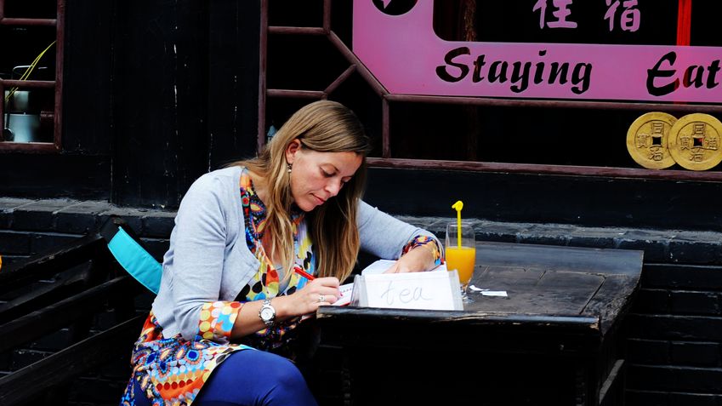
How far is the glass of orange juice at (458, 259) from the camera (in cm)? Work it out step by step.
Endpoints: (464, 224), (464, 295)
Physical span ≈ 20.1 cm
Span in the image = 295 - 224 = 71 px
Focal length ≈ 2590 px
Distance from the camera = focal length · physical span / span in the image = 2590 · 20.1 / 71 = 733.2 cm
